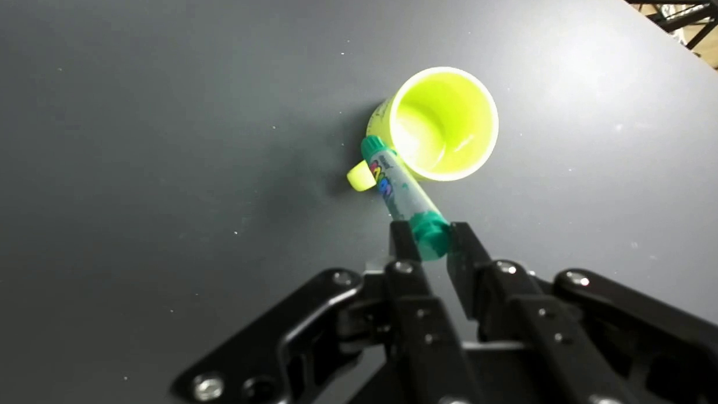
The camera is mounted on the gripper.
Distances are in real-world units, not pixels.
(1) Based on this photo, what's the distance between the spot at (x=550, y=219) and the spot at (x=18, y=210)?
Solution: 0.499 metres
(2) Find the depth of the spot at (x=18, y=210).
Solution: 0.358 metres
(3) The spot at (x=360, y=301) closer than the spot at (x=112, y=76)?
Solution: yes
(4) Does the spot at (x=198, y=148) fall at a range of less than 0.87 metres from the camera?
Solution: yes
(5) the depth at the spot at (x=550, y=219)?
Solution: 0.455 metres
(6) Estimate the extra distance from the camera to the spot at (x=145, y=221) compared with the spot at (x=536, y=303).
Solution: 0.274 metres
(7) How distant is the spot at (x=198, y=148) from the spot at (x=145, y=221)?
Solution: 0.079 metres
